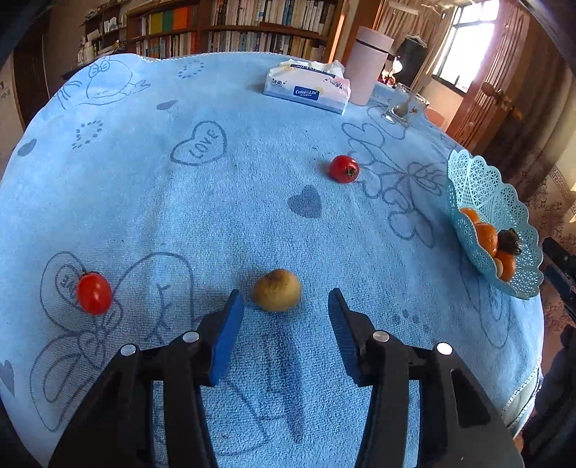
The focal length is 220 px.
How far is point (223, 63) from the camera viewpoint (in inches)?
13.13

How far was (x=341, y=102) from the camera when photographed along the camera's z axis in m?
0.276

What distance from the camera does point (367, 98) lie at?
1.135 ft

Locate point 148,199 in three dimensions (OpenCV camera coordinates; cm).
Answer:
(-11.5, -3.2, 15.8)

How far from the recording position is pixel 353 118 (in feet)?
0.962

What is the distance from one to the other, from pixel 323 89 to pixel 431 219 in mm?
230

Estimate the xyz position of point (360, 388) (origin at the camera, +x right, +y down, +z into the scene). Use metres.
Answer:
(0.046, 0.093, 0.108)

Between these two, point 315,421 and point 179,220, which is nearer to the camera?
point 315,421

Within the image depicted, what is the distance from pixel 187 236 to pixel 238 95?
24.8 centimetres

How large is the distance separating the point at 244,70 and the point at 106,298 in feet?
1.409

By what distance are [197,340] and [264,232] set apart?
10.2 cm

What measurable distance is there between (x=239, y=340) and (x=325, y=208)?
4.95 inches

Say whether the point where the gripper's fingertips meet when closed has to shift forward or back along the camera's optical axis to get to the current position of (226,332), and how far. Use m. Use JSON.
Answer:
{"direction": "back", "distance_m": 0.047}

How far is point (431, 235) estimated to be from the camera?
0.640 feet

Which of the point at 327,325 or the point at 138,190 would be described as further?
the point at 138,190

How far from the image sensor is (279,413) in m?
0.095

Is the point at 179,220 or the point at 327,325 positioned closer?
the point at 327,325

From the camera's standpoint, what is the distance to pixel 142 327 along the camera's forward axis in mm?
106

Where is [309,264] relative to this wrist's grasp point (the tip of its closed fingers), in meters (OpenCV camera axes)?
(0.017, -0.016, 0.024)

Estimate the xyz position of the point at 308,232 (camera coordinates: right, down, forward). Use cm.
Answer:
(1.7, -0.4, 17.0)

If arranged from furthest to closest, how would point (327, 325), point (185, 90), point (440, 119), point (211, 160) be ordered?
1. point (440, 119)
2. point (185, 90)
3. point (211, 160)
4. point (327, 325)

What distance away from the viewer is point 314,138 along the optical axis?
24.3 cm

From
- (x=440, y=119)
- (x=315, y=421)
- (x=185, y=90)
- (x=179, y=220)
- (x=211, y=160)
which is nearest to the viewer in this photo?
(x=315, y=421)

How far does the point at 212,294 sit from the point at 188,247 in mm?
39

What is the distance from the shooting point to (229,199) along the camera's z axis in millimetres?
173

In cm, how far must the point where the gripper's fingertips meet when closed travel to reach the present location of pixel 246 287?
2.5

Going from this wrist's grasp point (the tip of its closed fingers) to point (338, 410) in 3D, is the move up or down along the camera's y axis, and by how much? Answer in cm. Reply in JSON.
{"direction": "down", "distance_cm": 6.7}
